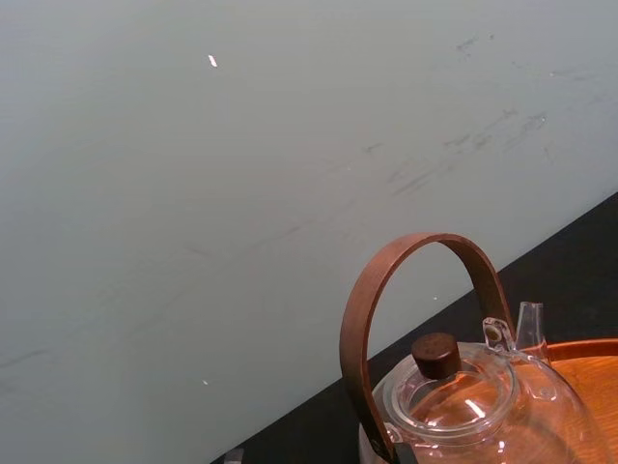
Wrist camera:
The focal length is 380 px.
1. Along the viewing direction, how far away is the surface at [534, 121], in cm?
45.6 cm
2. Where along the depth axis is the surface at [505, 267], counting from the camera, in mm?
469 mm
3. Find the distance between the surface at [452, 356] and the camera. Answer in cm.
17.9 cm
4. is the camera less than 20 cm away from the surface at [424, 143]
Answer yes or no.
no
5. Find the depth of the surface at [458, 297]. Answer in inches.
18.2 in
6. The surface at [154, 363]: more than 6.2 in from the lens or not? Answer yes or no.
yes
